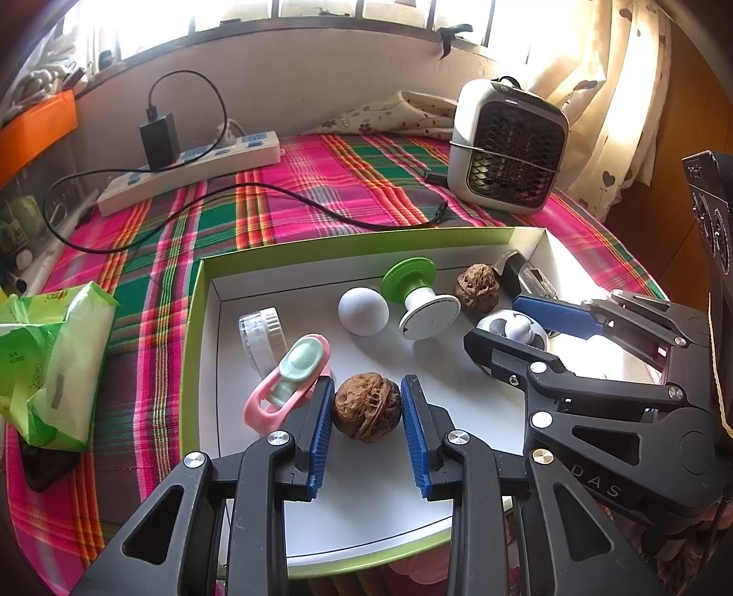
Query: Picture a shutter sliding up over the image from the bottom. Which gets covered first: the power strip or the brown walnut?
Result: The brown walnut
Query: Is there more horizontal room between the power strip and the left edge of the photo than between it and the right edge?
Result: No
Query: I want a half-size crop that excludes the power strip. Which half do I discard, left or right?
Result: Left
